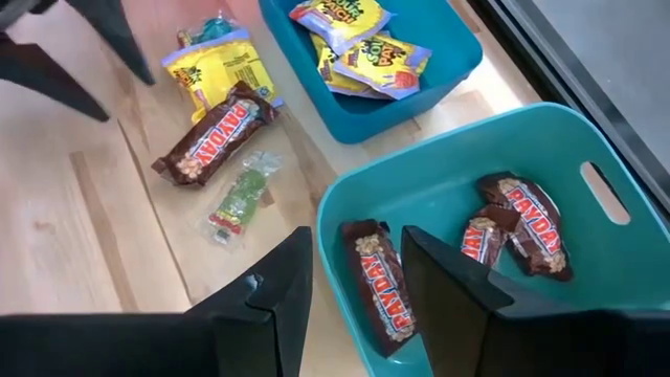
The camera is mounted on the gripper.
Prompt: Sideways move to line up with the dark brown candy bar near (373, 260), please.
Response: Right: 1.7cm

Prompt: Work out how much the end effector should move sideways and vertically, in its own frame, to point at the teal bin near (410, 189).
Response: Right: 5.1cm and down: 4.2cm

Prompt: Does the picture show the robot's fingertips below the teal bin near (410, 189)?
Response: Yes

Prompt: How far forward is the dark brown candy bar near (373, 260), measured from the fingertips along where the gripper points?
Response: 11.4cm

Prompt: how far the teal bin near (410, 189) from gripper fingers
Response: 17.3cm

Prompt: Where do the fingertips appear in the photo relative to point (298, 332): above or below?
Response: Above

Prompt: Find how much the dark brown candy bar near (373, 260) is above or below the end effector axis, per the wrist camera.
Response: Down: 7.9cm

